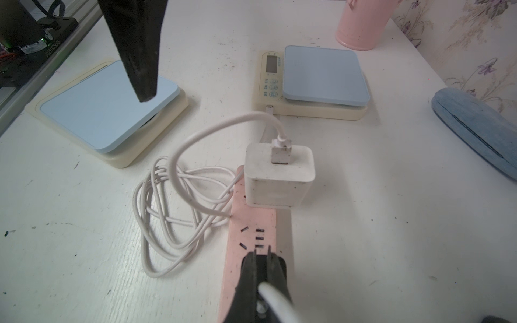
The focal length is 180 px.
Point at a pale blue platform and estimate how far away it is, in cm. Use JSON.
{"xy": [324, 77], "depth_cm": 27.6}
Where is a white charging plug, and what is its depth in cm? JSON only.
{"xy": [277, 184], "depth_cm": 13.9}
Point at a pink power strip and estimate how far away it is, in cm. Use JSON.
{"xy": [252, 231], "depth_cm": 16.8}
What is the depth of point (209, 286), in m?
0.169
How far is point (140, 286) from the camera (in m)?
0.167
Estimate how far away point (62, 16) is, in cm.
37.7
